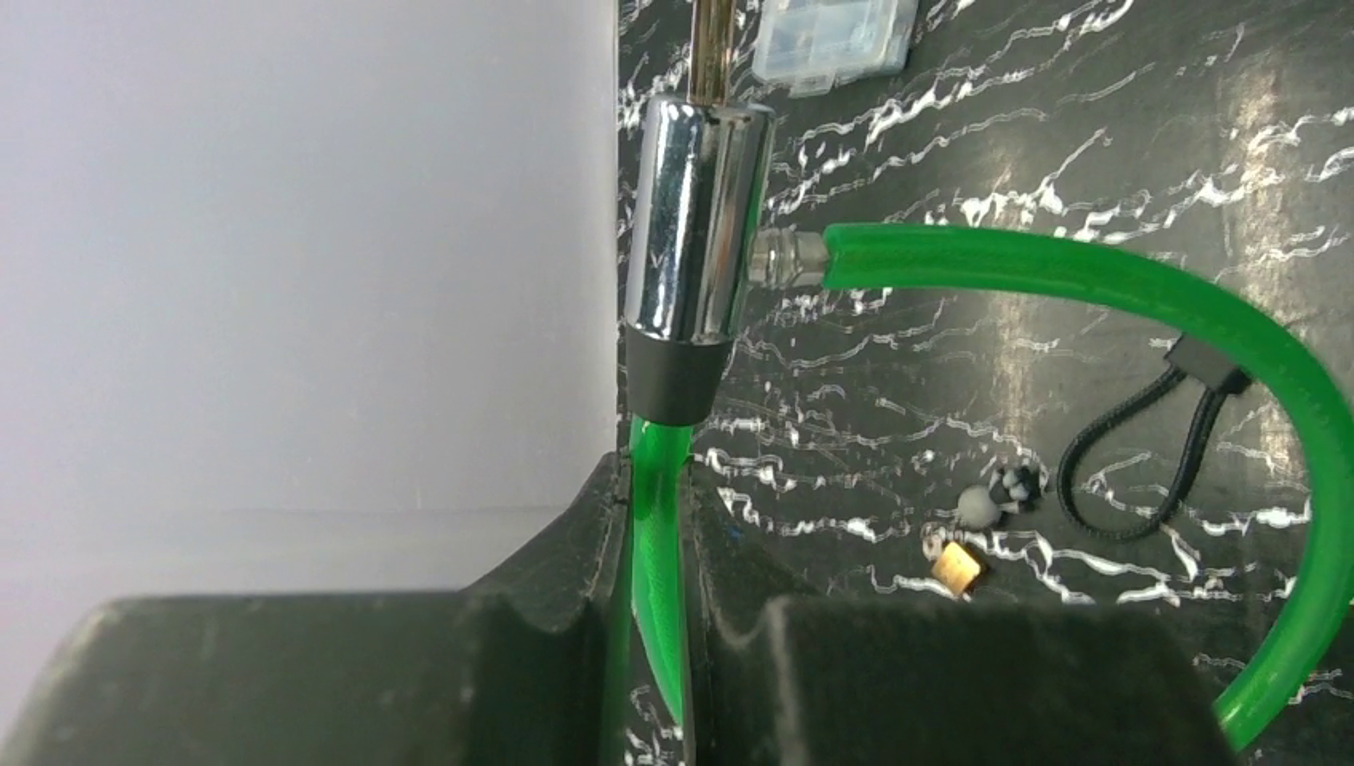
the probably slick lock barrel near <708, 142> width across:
0.018m
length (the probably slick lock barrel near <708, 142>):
0.054m
